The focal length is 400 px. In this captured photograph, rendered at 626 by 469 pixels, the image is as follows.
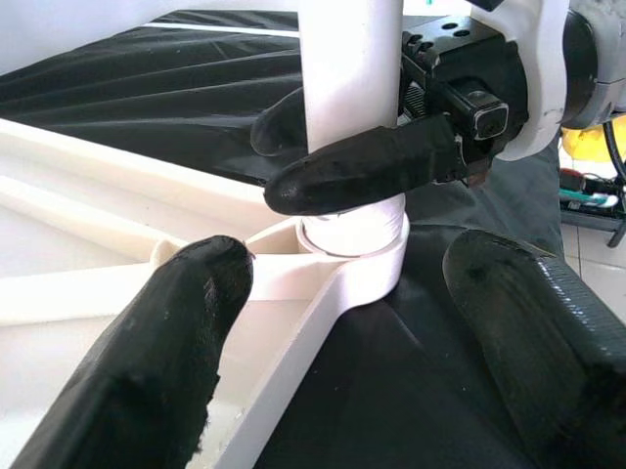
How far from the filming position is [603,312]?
0.202 ft

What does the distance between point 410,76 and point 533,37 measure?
0.04 metres

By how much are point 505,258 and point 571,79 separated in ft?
0.38

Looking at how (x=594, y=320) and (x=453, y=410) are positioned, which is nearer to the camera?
(x=594, y=320)

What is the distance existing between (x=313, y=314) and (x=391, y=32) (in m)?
0.11

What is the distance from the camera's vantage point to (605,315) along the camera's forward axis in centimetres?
6.1

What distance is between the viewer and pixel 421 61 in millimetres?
146

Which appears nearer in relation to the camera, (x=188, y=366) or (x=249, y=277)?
(x=188, y=366)

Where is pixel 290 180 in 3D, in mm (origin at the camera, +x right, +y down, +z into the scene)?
(-10, -19, 143)

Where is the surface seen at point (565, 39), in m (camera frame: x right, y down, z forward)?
(0.092, -0.072, 0.145)

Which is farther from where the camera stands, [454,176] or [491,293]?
[454,176]

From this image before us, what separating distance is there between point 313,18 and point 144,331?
0.12 m

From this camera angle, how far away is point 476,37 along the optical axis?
14.0 cm

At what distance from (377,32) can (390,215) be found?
7.6cm

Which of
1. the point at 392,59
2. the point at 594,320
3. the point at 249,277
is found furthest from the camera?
the point at 392,59

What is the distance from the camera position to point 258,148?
0.21 metres

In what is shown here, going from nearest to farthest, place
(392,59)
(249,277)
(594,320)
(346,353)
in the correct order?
(594,320), (249,277), (392,59), (346,353)

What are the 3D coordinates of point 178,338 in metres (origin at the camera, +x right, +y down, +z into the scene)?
(-0.022, 0.017, 0.063)

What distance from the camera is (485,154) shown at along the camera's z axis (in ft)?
0.47

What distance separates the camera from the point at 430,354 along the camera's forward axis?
19.2 cm

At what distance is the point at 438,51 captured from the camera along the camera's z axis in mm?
141

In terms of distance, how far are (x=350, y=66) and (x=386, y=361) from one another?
0.438 ft

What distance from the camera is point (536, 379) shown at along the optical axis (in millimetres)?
66
